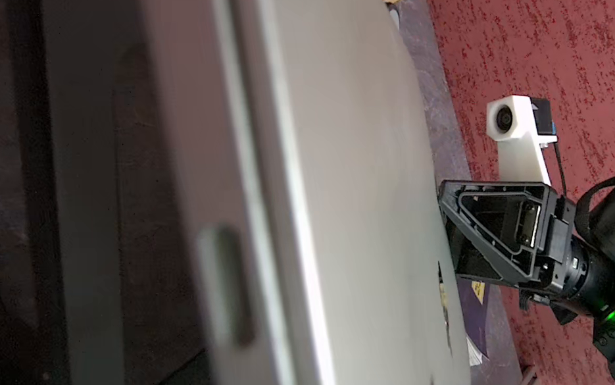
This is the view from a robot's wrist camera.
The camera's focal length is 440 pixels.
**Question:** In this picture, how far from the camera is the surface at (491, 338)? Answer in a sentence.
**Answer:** The camera is separated from the surface at (491, 338) by 578 mm.

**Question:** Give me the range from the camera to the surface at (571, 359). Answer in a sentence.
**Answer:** The surface at (571, 359) has a depth from the camera of 658 mm.

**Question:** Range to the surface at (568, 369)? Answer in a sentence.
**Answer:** In camera coordinates, the surface at (568, 369) has a depth of 662 mm.

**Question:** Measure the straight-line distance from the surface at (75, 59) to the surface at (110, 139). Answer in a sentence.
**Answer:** The Euclidean distance from the surface at (75, 59) to the surface at (110, 139) measures 20 mm.

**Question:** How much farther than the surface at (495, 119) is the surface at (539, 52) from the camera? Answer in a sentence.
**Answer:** The distance from the camera to the surface at (539, 52) minus the distance to the surface at (495, 119) comes out to 385 mm.

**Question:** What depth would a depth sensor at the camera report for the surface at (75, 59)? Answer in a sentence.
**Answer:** The distance from the camera to the surface at (75, 59) is 106 mm.

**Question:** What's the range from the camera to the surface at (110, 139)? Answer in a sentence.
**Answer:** The surface at (110, 139) lies at roughly 119 mm from the camera.

